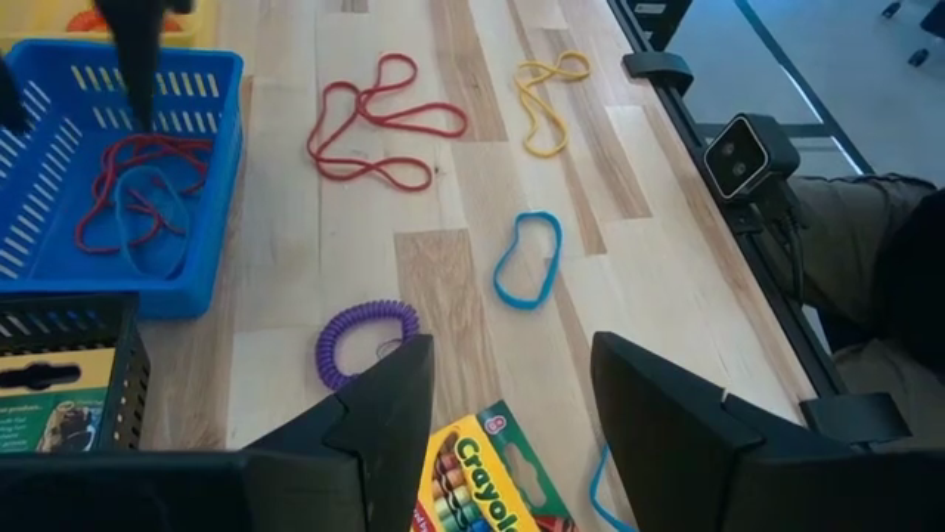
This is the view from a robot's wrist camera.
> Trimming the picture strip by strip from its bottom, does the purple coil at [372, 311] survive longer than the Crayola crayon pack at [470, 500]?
Yes
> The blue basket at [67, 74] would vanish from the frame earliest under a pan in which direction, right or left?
Right
